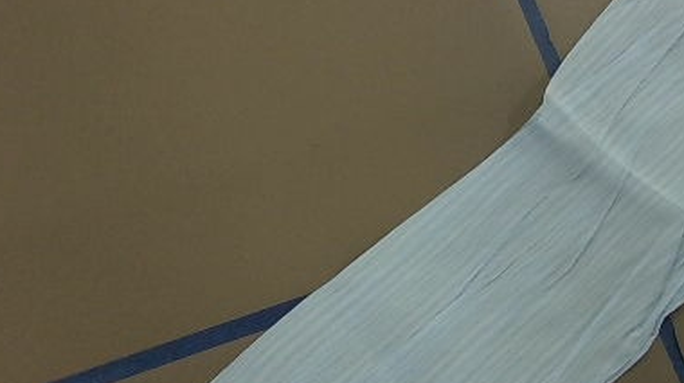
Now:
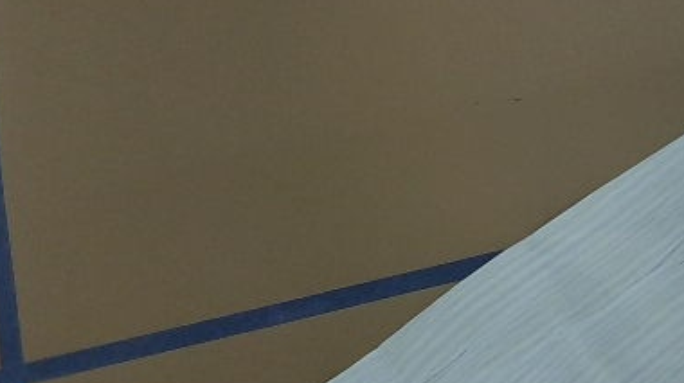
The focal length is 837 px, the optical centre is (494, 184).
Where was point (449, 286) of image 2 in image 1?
[256, 335]
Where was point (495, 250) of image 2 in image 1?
[301, 295]
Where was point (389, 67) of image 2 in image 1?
[182, 123]
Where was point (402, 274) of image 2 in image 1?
[207, 328]
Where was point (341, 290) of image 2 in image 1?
[144, 351]
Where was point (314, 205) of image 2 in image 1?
[111, 269]
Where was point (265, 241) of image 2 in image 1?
[62, 310]
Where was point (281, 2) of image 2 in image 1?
[65, 66]
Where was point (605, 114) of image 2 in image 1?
[402, 152]
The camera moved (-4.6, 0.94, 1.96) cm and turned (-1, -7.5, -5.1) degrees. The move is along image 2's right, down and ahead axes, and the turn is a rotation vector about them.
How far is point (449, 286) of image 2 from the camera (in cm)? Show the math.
Match in image 1: (256, 335)
Lens distortion: small
Corrected for the turn = (256, 335) rotated by (1, 7.5, 5.1) degrees = (360, 300)
Disparity in x = 360 − 449 = -89 px
Pixels from centre = 360 − 494 = -134 px
Depth = (focal length × move right − pixels from centre × move ahead) / disparity = (837 × (-4.6) − (-134) × 1.96) / (-89) = (-3850.2 − (-262.64)) / (-89) = -3587.56 / (-89) = 40.3 cm
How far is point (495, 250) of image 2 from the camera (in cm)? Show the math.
Match in image 1: (301, 295)
Lens distortion: small
Corrected for the turn = (301, 295) rotated by (1, 7.5, 5.1) degrees = (406, 266)
Disparity in x = 406 − 495 = -89 px
Pixels from centre = 406 − 494 = -88 px
Depth = (focal length × move right − pixels from centre × move ahead) / disparity = (837 × (-4.6) − (-88) × 1.96) / (-89) = (-3850.2 − (-172.48)) / (-89) = -3677.72 / (-89) = 41.3 cm
